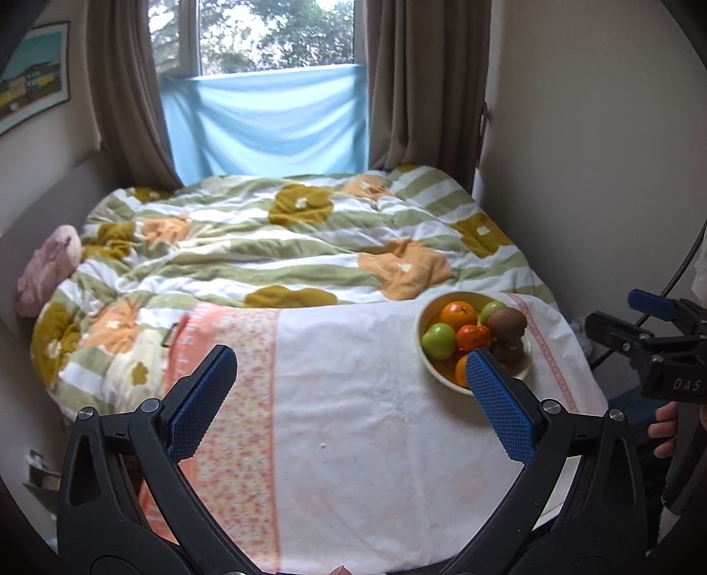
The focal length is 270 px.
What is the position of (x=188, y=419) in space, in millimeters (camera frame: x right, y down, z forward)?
(-52, 48, 66)

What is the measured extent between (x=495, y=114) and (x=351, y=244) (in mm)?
1034

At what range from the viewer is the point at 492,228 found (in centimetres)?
91.9

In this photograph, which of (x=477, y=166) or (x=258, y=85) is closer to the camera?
(x=258, y=85)

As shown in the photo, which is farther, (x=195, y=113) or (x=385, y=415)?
(x=195, y=113)

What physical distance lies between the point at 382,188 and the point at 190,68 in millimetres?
1263

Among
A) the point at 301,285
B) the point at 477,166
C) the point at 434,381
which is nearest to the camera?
the point at 434,381

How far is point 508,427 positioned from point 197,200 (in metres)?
1.36

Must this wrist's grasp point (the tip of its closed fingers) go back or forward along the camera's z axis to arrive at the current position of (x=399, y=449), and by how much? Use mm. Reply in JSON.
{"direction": "forward", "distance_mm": 154}

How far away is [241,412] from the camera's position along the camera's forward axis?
313 millimetres

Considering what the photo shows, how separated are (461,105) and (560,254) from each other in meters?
0.87

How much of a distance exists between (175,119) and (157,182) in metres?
0.38

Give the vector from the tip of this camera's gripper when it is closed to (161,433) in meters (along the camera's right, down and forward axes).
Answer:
(-0.055, 0.013, -0.077)

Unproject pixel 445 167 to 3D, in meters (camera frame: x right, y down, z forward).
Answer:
(0.508, -0.563, 1.345)

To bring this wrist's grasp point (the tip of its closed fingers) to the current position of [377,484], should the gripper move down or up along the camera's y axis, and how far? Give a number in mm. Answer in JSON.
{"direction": "down", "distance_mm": 220}

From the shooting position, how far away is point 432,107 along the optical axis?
42.10 inches

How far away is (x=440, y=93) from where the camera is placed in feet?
3.39

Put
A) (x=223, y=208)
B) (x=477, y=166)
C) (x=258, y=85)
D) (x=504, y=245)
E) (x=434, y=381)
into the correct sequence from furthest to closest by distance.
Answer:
1. (x=477, y=166)
2. (x=258, y=85)
3. (x=223, y=208)
4. (x=504, y=245)
5. (x=434, y=381)

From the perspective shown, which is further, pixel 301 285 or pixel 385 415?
pixel 301 285

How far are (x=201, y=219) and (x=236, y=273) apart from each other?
0.36 meters

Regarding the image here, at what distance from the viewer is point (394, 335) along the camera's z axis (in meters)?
0.42

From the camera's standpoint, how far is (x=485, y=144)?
1215 mm

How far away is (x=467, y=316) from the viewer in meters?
0.38

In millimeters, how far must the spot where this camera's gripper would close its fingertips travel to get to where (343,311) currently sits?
338

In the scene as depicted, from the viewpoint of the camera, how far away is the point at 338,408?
1.078ft

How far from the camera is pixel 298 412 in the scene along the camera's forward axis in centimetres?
32.1

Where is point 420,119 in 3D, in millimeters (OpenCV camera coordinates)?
(318, -695, 1084)
